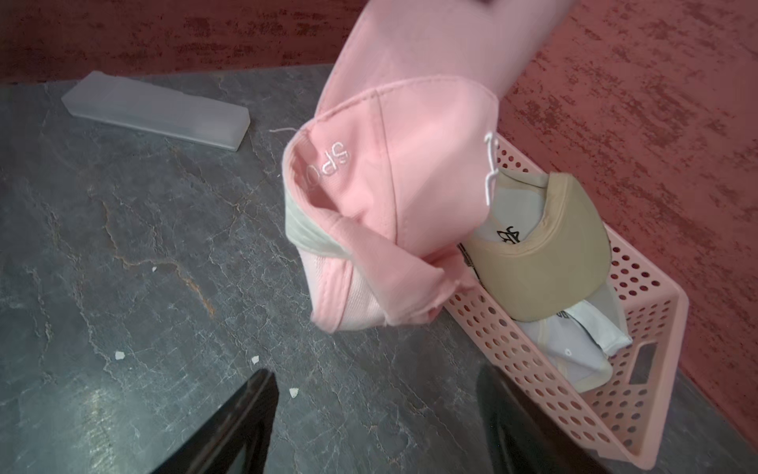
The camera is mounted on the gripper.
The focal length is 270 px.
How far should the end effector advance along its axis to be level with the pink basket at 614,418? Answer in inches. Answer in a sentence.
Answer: Moving straight along its axis, the tool tip reaches the level of the pink basket at 614,418 after 4.0 in.
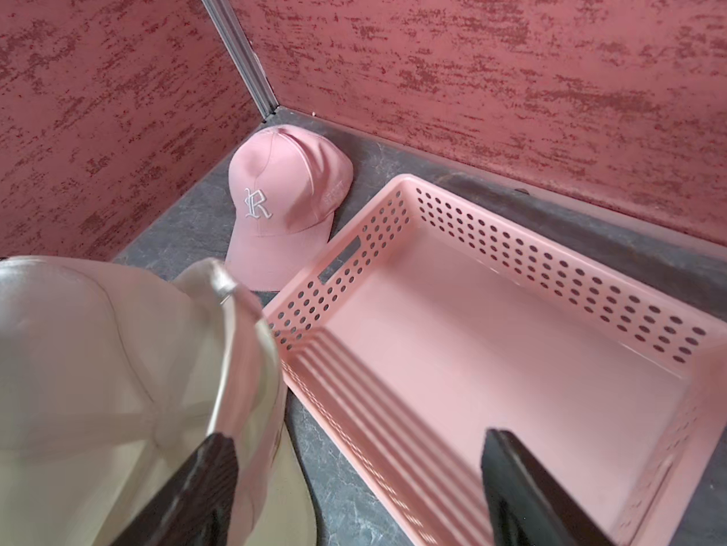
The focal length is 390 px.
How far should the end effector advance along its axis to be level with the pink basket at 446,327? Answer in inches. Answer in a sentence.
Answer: Moving straight along its axis, the tool tip reaches the level of the pink basket at 446,327 after 10.9 in.
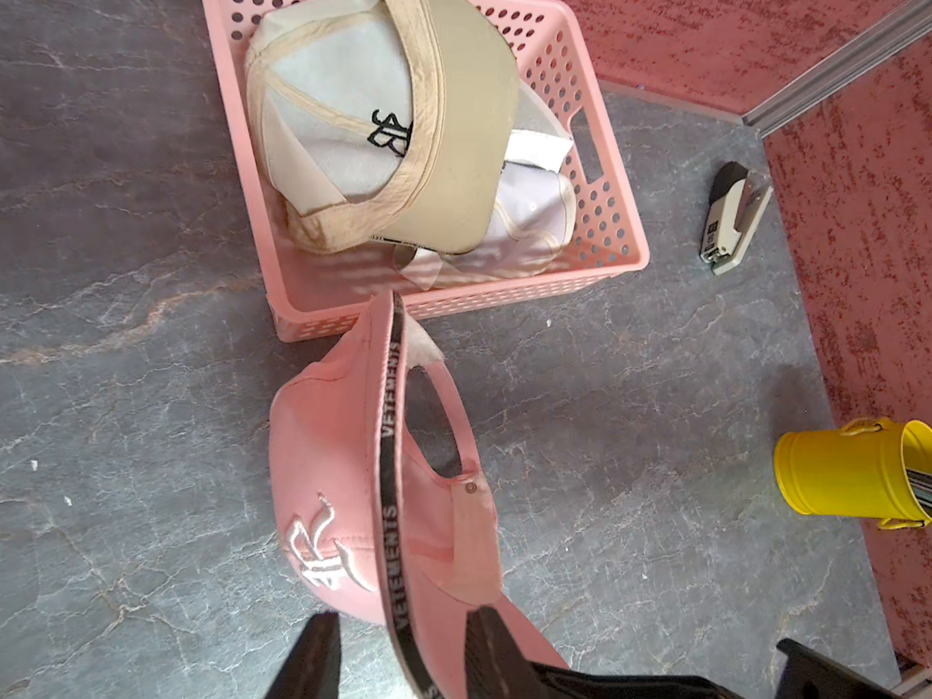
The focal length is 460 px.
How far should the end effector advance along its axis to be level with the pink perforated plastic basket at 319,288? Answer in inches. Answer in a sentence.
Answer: Moving straight along its axis, the tool tip reaches the level of the pink perforated plastic basket at 319,288 after 11.9 in.
